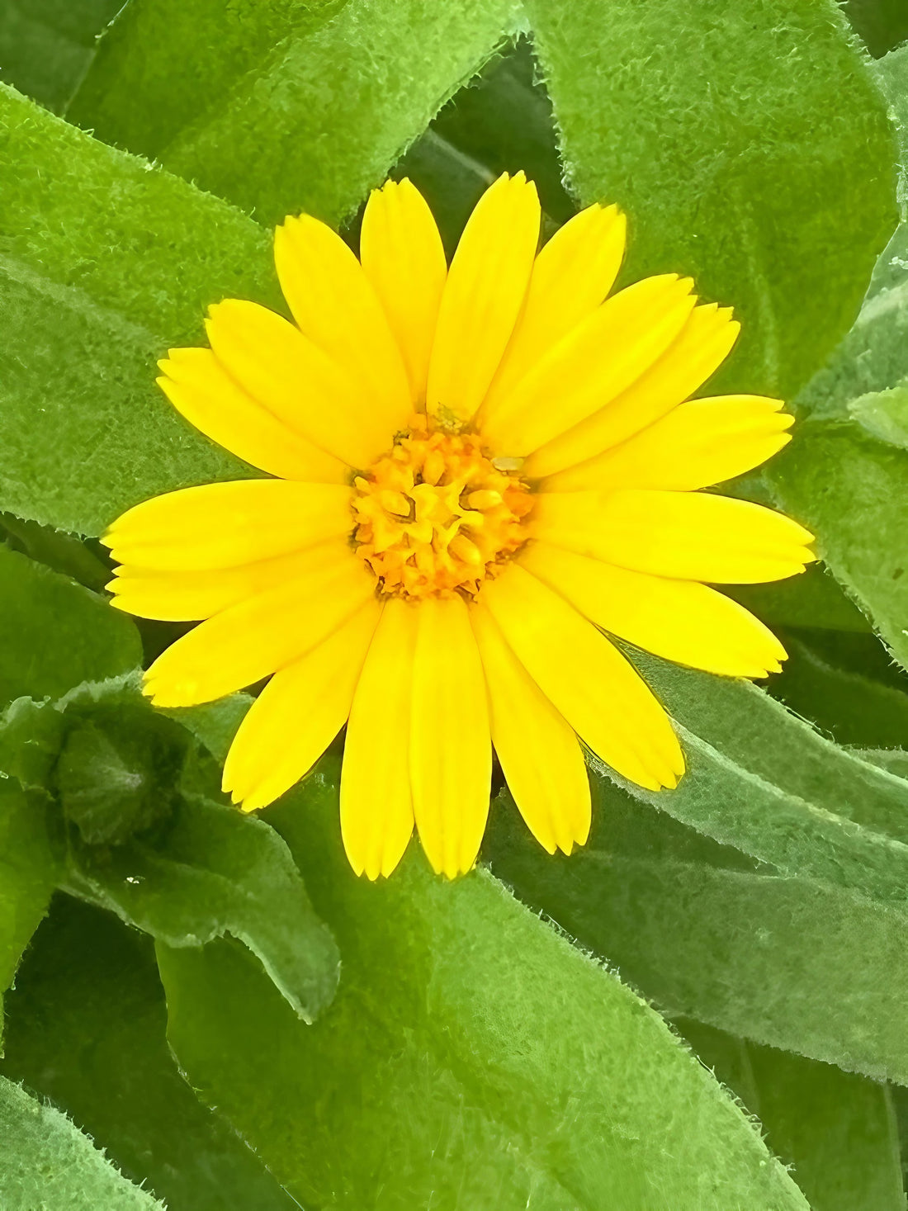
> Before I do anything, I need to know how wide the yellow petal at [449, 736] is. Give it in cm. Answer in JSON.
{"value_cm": 0.4}
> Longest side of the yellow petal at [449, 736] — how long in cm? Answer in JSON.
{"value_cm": 1.4}
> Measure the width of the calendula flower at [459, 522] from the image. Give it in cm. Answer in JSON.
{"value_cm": 3.4}
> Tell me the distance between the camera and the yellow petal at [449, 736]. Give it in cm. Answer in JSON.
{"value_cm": 9.2}
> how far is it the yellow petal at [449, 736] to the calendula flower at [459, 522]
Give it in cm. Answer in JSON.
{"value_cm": 1.1}
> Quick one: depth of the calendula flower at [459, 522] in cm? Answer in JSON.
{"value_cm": 9.5}
